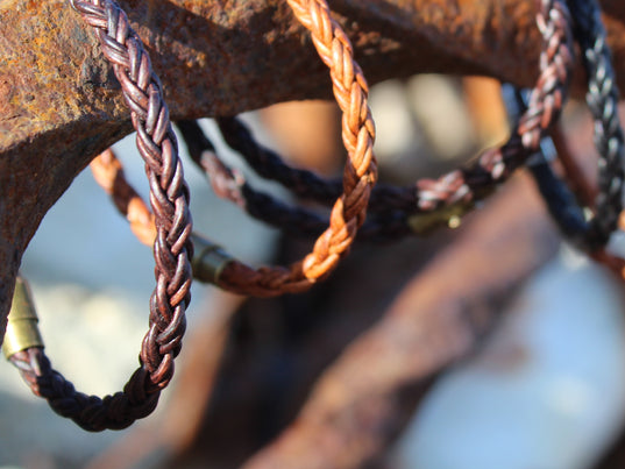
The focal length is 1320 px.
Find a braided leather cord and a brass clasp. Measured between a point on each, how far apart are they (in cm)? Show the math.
Braided leather cord: at (158, 178), depth ≈ 18.3 cm
Brass clasp: at (21, 321), depth ≈ 20.5 cm
Gap in the image plane ≈ 3.4 cm
Depth gap = 20.5 − 18.3 = 2.2 cm
Straight-line distance = √(gap in the image plane² + depth gap²) = √(3.4² + 2.2²) = 4.0 cm
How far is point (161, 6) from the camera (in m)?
0.200
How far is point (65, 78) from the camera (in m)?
0.187
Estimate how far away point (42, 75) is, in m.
0.185
